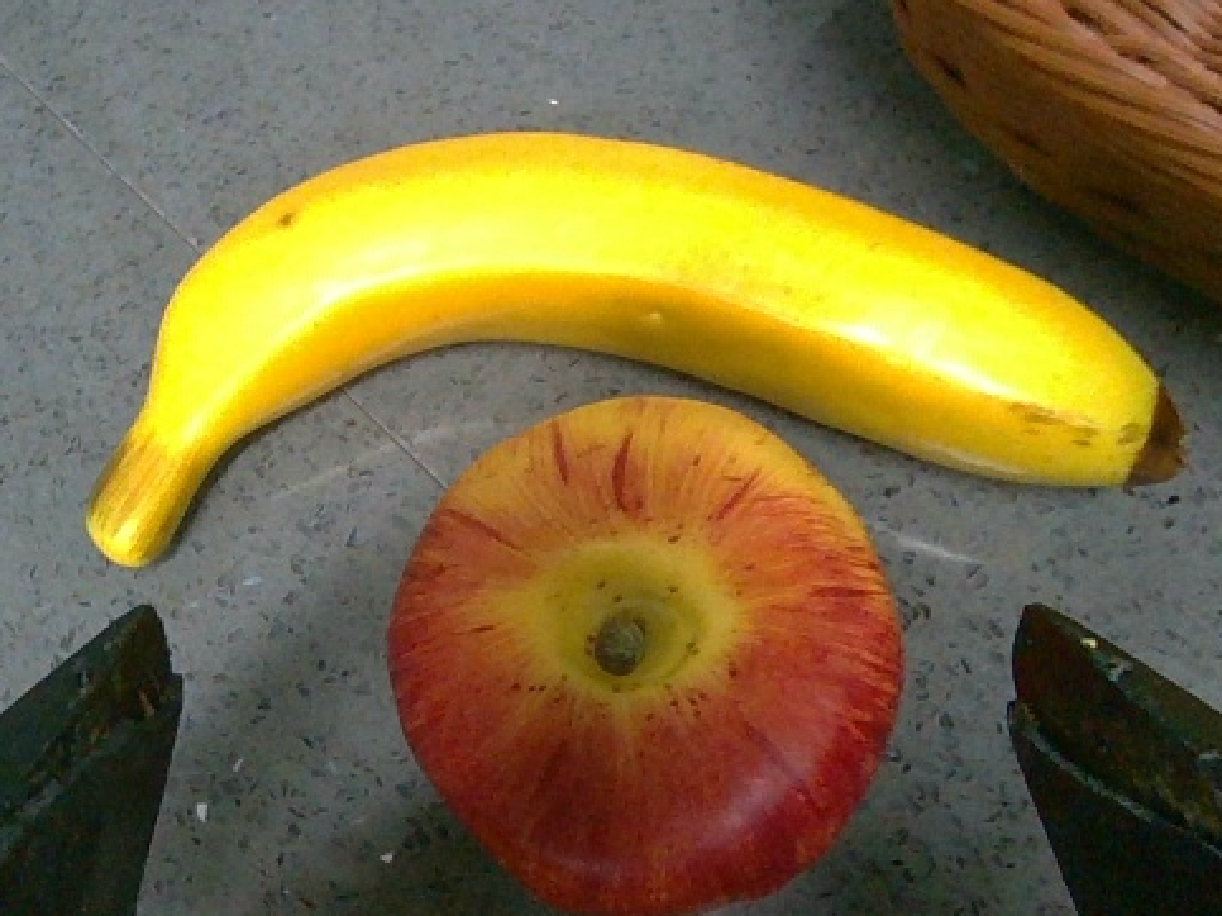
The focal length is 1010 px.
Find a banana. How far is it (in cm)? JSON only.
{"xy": [729, 274], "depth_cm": 17.6}
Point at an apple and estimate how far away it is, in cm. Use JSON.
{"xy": [646, 633], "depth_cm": 12.7}
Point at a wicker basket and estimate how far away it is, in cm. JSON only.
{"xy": [1096, 16], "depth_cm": 16.3}
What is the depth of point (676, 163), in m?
0.186
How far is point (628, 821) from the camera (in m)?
0.112
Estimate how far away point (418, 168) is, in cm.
19.1
